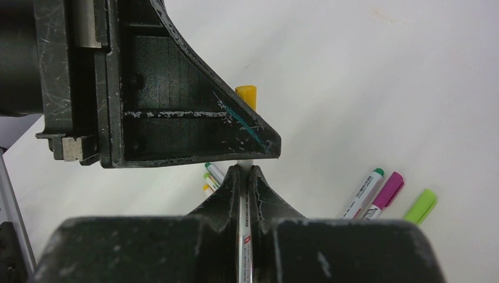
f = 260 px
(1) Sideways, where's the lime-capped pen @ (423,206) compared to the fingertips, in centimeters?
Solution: Right: 17 centimeters
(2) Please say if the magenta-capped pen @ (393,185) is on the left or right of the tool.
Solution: Right
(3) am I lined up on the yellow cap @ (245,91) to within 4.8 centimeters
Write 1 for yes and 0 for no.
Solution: 1
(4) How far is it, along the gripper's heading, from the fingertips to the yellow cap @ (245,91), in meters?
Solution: 0.03 meters
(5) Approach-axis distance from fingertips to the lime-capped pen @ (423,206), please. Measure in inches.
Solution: 1 inch
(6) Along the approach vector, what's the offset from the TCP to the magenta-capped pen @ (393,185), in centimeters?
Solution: 5 centimeters
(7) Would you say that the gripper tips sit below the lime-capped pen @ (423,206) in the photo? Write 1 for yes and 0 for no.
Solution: 0
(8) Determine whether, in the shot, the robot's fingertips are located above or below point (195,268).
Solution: Above
